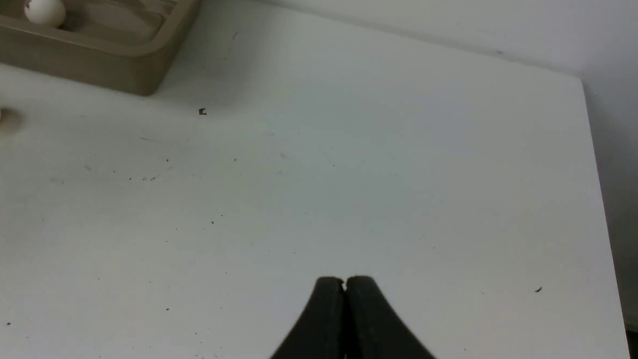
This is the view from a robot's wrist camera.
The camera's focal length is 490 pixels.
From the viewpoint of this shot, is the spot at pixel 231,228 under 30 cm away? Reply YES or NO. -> NO.
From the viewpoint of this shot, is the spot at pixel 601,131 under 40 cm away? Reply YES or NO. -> NO.
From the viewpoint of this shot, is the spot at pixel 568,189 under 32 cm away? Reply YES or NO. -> NO.
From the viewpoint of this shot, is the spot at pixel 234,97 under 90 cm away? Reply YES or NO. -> YES.
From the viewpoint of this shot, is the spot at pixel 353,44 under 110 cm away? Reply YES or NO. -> YES.
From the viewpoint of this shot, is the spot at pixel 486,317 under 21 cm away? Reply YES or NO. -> NO.
